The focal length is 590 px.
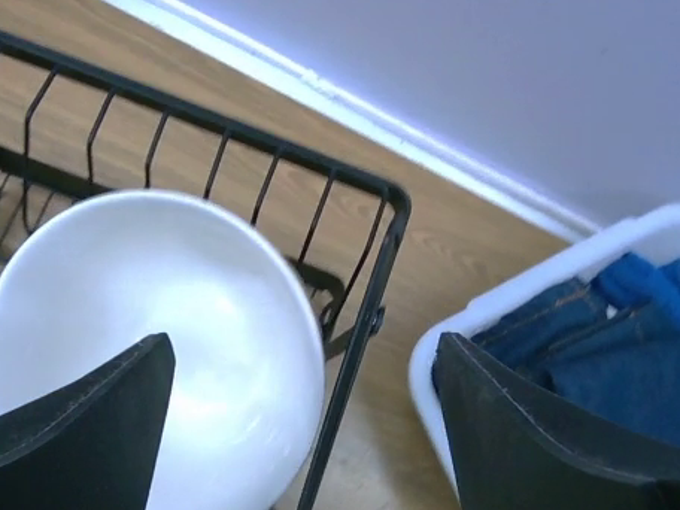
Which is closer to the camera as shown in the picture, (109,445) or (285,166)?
(109,445)

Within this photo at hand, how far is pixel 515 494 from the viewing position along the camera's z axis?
3.44 inches

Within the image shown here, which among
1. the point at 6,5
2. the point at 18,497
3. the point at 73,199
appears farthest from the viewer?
the point at 6,5

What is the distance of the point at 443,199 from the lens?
0.515m

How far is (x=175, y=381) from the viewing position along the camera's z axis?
8.05 inches

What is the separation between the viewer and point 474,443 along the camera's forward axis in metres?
0.112

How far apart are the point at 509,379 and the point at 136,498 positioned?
80 mm

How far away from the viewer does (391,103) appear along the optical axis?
1.694 feet

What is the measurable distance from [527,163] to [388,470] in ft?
0.921

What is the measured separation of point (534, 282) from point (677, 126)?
147 mm

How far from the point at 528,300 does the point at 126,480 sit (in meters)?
0.327

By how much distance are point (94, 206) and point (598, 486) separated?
6.71 inches

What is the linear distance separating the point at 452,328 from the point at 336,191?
0.583 feet

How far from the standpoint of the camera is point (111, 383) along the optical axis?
4.23 inches

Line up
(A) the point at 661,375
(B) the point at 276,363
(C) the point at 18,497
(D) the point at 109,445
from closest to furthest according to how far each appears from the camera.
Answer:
(C) the point at 18,497 < (D) the point at 109,445 < (B) the point at 276,363 < (A) the point at 661,375

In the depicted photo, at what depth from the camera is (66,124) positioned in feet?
1.565

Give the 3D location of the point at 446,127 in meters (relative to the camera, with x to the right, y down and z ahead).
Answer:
(0.092, -0.110, 0.511)

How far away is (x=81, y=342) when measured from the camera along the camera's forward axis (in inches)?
8.05

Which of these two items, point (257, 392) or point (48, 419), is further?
point (257, 392)

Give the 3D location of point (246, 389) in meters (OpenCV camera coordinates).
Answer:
(-0.032, 0.046, 0.200)

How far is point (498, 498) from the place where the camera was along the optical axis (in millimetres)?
96

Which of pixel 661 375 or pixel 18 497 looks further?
pixel 661 375

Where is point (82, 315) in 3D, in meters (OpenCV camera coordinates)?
(-0.091, 0.021, 0.203)
